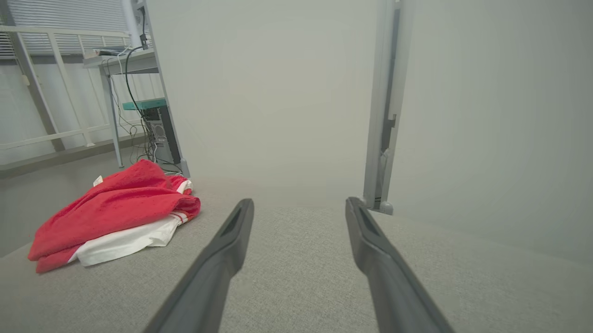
<question>Pick the farther one: point <270, 39> or point <413, 314>.</question>
<answer>Point <270, 39>, by depth.</answer>
<question>Estimate how far point <110, 271> lies from point <270, 39> in the physical scene.</question>
<answer>Around 27.4 in, point to point.</answer>
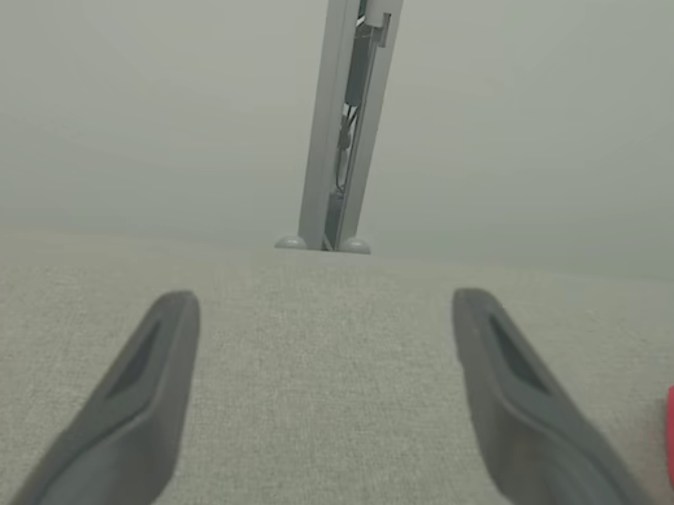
<question>Pick the farther one: point <269, 464> or point <479, 217>.</question>
<answer>Point <479, 217>, by depth.</answer>
<question>Estimate how far point <173, 116> lies from point <414, 117> in the physical scene.</question>
<answer>Around 10.3 in, point to point.</answer>
